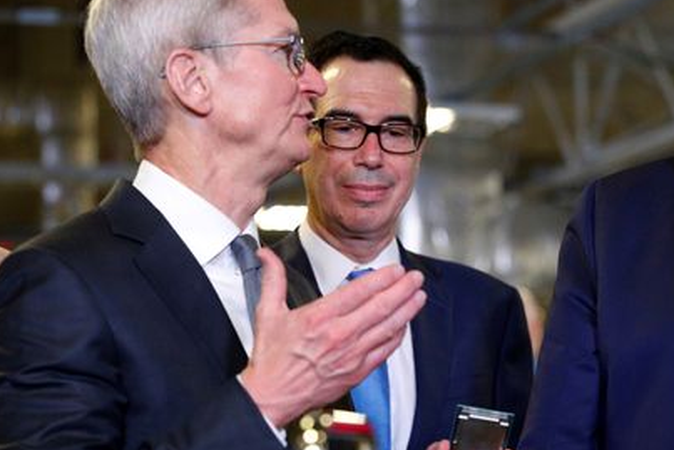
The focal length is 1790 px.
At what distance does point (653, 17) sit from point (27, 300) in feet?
33.5

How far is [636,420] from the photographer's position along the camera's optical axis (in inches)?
103

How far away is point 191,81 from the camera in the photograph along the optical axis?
2.46 m

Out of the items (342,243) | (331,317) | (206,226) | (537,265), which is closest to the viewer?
(331,317)

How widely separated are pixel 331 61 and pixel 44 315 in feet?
5.09

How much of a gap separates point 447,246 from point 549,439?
6.56m

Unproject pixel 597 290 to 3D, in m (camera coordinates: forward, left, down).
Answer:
(2.70, -0.39, 0.10)

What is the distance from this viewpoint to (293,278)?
9.80 feet

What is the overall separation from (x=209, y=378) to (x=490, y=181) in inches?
304

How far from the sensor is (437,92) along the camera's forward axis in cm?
999

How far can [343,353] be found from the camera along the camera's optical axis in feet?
6.71

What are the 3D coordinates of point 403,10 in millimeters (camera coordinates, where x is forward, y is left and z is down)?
(9623, -358, -1143)

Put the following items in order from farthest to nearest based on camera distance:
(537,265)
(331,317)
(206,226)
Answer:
1. (537,265)
2. (206,226)
3. (331,317)

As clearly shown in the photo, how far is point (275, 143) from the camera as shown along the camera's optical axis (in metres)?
2.46

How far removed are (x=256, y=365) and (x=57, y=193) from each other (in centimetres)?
1320

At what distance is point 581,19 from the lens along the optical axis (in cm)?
1154

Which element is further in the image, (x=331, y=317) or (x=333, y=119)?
(x=333, y=119)

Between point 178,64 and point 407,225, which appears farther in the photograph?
point 407,225

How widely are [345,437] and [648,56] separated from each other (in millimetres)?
9369

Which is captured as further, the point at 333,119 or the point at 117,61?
the point at 333,119

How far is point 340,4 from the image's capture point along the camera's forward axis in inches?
566

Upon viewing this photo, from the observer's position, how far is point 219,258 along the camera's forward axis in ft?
7.98

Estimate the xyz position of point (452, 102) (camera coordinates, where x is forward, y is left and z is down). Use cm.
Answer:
(1004, -65, -68)
